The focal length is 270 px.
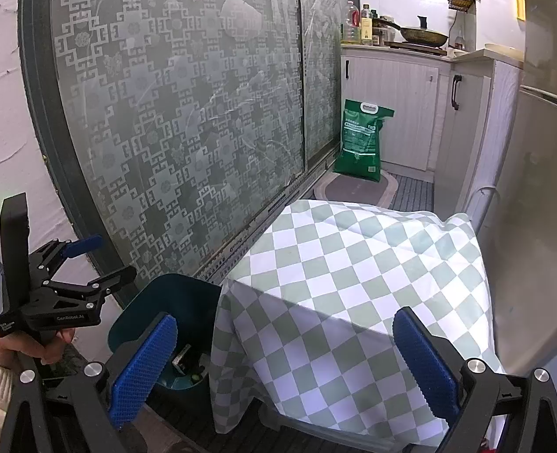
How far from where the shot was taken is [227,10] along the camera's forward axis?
0.52m

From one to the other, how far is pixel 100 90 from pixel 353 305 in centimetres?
50.9

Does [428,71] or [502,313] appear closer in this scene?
[502,313]

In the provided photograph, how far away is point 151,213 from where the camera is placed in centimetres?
54.6

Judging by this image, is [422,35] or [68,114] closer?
[68,114]

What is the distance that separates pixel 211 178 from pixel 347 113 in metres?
1.00

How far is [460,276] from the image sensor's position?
0.26 meters

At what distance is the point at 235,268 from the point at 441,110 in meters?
1.38

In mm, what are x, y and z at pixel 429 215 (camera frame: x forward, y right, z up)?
(376, 238, 19)

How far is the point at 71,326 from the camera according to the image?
17.2 centimetres

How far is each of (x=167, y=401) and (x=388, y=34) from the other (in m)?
1.90

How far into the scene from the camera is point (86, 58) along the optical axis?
299mm

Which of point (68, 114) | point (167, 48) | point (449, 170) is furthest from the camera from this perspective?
point (449, 170)

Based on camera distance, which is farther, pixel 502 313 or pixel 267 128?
pixel 267 128

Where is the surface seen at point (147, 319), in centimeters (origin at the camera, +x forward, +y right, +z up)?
(50.7, -28.3, -19.9)

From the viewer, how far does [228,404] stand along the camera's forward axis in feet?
1.21

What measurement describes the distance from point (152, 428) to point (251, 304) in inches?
21.48

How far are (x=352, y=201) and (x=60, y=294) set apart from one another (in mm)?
1202

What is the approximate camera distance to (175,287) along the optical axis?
0.54m

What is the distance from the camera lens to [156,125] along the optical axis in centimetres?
49.0

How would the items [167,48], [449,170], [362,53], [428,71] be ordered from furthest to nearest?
1. [362,53]
2. [428,71]
3. [449,170]
4. [167,48]

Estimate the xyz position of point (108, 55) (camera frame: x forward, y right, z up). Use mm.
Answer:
(332, -302, 303)

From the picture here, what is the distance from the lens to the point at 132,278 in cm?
23.9
